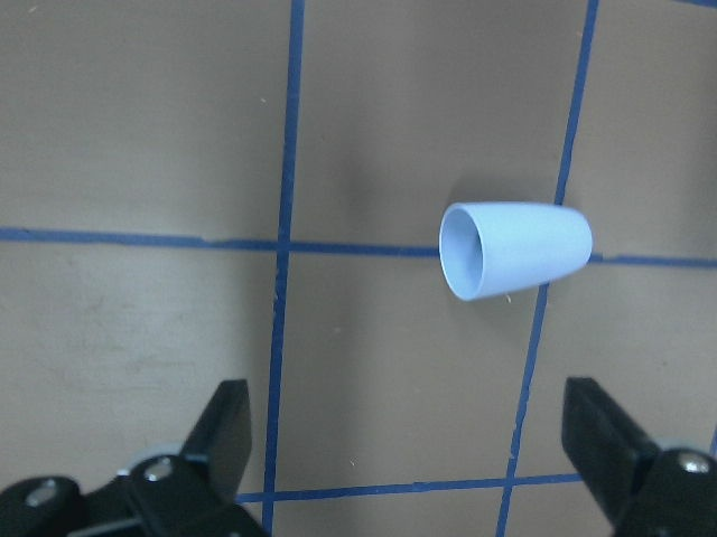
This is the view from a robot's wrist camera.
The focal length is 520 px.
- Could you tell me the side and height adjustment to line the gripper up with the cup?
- right 8 cm / up 0 cm
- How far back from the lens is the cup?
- 40 cm
